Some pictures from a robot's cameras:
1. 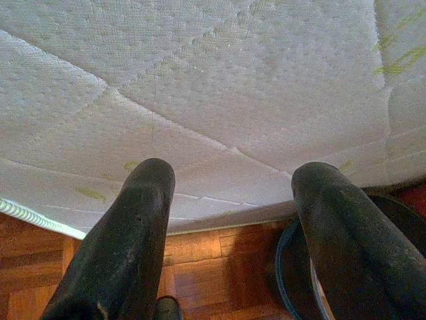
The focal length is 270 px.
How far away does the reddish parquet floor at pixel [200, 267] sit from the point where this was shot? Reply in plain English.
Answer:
Roughly 65.9cm from the viewpoint.
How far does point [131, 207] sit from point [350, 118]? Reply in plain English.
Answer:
17.0cm
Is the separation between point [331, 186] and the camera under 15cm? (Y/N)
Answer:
Y
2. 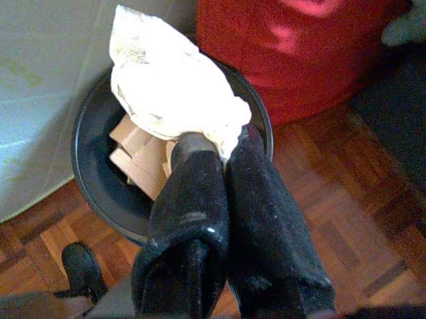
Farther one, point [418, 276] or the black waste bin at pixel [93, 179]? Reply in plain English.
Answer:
The more distant is point [418, 276].
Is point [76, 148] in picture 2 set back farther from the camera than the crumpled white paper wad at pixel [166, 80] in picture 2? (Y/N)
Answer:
Y
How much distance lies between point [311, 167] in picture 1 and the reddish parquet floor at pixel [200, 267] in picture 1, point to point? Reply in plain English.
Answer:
Roughly 62.2cm.
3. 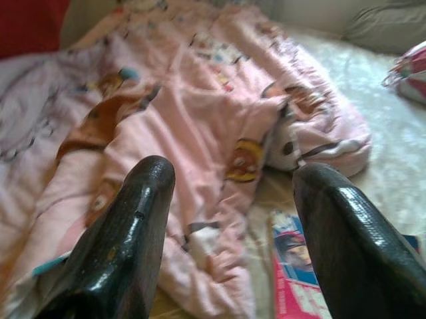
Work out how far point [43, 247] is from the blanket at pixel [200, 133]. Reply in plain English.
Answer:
Straight line: 24.4cm.
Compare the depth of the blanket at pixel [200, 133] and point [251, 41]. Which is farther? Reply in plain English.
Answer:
I think point [251, 41].
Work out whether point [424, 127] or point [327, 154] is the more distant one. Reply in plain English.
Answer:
Point [424, 127] is deeper.
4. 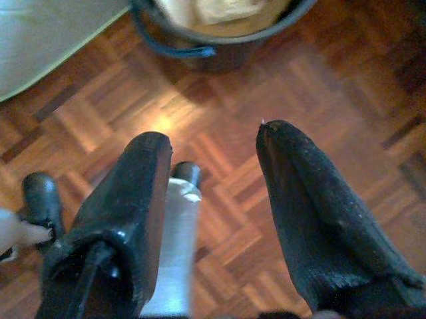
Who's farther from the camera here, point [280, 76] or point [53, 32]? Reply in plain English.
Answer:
point [280, 76]
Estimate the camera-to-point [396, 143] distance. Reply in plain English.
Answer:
Somewhere near 64.5cm.
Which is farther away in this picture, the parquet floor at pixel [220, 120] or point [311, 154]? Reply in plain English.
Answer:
The parquet floor at pixel [220, 120] is more distant.
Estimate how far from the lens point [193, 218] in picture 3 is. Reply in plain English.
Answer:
About 31.6cm from the camera.
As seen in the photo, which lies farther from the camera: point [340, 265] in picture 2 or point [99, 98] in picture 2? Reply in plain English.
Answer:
Point [340, 265] in picture 2, I'd say.
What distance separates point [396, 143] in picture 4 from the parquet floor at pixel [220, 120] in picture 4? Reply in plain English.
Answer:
It comes to 43.4cm.
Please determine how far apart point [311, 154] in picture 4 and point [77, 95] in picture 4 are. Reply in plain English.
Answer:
They're about 67.9cm apart.
